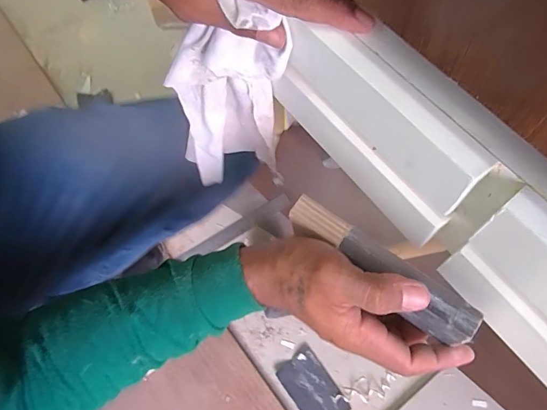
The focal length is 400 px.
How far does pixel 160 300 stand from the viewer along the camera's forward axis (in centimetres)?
31.4

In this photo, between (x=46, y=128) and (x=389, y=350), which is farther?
(x=46, y=128)

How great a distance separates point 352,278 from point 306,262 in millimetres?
34

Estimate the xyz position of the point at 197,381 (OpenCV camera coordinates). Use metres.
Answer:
(-0.119, 0.278, 0.649)

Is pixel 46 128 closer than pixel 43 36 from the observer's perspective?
Yes

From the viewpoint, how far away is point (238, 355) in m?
0.67

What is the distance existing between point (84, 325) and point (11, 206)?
0.640ft

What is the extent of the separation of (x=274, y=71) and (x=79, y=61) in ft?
3.14

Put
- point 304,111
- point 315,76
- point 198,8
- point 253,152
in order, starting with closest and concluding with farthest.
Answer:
1. point 198,8
2. point 315,76
3. point 304,111
4. point 253,152

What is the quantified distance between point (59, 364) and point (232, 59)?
26.3 centimetres

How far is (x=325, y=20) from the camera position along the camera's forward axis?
26.1 cm

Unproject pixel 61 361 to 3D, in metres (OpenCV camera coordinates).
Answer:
(-0.155, 0.115, 0.309)

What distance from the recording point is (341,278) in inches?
10.03

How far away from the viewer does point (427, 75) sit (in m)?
0.25

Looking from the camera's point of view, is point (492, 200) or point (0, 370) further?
point (0, 370)

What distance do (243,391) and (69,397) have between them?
1.245ft

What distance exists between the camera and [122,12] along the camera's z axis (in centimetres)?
103.9

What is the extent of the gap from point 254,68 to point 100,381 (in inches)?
10.57

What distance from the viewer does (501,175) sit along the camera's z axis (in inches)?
8.73

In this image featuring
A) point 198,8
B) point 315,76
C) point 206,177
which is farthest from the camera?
point 206,177

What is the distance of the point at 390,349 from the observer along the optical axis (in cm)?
27.7

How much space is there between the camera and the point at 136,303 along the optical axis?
1.038 feet

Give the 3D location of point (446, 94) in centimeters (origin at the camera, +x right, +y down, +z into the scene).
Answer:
(10.7, -6.8, 23.9)
